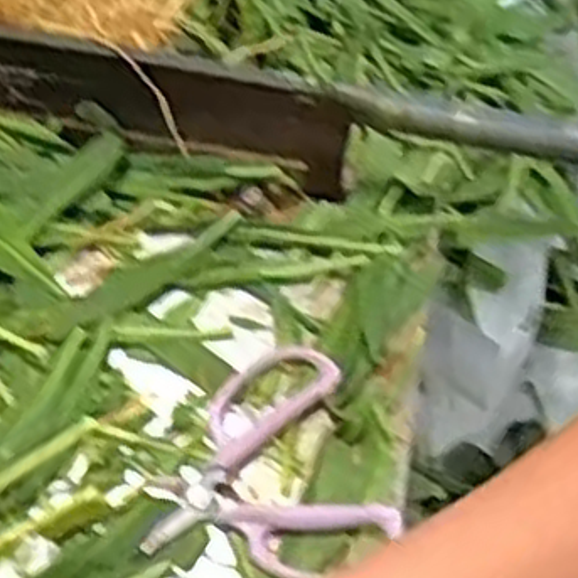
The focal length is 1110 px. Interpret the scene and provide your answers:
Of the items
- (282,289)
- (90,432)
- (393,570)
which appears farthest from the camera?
(282,289)

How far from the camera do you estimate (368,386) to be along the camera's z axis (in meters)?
0.662

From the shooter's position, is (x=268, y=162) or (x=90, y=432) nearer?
(x=90, y=432)

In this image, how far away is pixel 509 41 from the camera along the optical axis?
43.05 inches

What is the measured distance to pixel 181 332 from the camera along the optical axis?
67.7cm

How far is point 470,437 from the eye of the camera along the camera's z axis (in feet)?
4.367

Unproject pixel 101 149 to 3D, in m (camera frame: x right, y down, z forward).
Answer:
(-0.122, -0.091, 0.715)

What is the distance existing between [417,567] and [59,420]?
32.2cm

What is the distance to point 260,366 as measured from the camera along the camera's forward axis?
671 millimetres

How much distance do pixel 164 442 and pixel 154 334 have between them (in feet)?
0.226

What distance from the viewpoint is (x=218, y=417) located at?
25.67 inches

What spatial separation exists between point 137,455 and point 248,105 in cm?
22.3

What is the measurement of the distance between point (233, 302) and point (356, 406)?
0.356ft

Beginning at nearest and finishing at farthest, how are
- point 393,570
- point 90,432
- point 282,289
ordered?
point 393,570
point 90,432
point 282,289

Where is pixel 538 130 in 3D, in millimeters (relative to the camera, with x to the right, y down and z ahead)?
(150, -95, 668)

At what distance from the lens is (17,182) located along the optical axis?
0.696 metres

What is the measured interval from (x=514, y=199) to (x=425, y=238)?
28.4cm

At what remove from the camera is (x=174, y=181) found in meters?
0.725

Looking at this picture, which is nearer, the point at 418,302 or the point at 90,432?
the point at 90,432

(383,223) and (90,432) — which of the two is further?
(383,223)

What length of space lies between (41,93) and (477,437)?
2.589ft

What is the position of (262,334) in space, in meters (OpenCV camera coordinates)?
(-0.017, 0.028, 0.692)

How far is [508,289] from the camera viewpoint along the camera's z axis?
1090 mm
